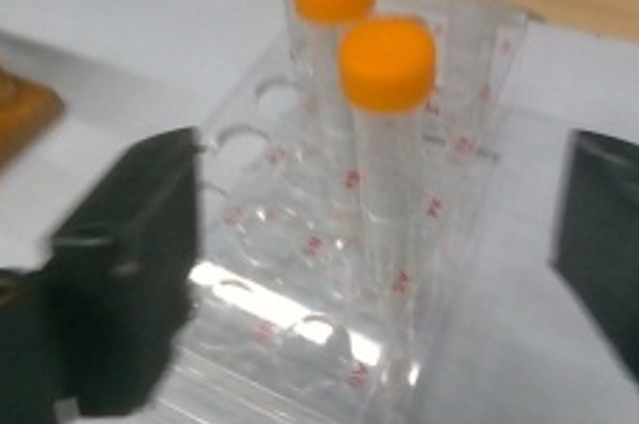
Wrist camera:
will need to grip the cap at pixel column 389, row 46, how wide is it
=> 1.9 centimeters
